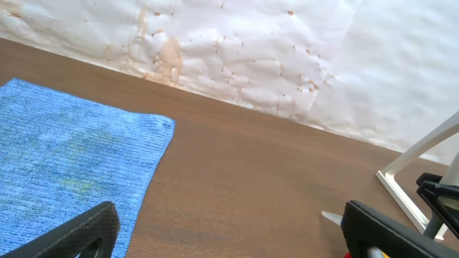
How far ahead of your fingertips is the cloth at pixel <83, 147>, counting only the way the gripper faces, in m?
0.203 m

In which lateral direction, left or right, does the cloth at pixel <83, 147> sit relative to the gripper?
Left

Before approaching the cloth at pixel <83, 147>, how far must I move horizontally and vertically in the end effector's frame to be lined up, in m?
0.218 m left; 0.098 m down

